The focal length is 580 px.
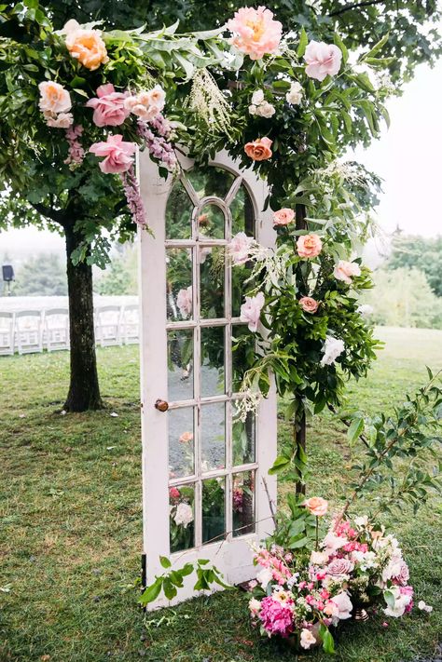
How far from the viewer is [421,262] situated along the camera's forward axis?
15.1m

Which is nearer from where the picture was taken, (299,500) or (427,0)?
(299,500)

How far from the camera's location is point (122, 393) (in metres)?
7.45

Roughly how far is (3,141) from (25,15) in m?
0.43

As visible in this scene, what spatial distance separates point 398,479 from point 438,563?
1297 millimetres

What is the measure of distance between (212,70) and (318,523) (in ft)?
6.76

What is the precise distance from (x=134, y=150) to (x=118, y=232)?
14.1 feet

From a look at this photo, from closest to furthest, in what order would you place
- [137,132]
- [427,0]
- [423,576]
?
[137,132] < [423,576] < [427,0]

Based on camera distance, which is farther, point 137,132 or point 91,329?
point 91,329

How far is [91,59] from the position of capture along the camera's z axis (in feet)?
6.11

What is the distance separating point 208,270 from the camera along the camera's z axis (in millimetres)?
2670

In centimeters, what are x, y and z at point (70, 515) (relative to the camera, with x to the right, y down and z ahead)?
(-100, 122, 383)

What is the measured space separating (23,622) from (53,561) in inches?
23.3

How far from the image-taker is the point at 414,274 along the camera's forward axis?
1444 cm

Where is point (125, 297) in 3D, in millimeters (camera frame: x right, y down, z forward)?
(-2066, -726, 12508)

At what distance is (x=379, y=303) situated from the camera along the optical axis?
46.7 ft

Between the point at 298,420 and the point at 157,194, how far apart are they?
1213 mm

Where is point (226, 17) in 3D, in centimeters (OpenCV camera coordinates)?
(4, -235, 432)

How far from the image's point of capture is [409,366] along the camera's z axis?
938cm

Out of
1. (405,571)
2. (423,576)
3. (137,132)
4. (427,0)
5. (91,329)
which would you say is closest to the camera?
(137,132)

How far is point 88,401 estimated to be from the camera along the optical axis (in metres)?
6.39

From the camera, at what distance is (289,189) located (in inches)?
104
